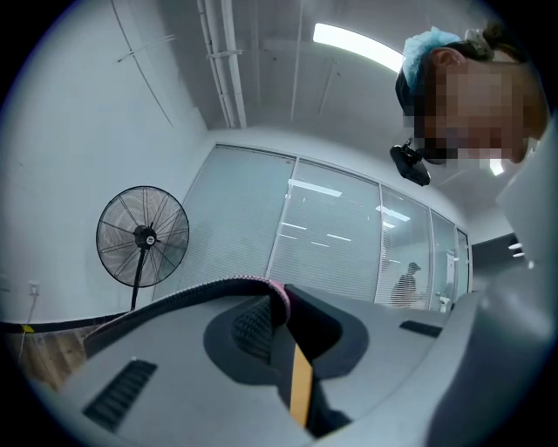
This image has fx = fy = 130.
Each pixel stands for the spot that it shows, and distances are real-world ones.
I'm wondering how far point (307, 195) is from point (157, 241).

It's about 1.39m.

Depth to point (237, 216), please.

It's roughly 1.18m from the lens.

Which is closer to the camera if you compare point (276, 172) and point (211, 226)?

Point (211, 226), by the look of it.

Can you tell how far point (157, 241) is from the camera?

Point (157, 241) sits about 0.81m away.

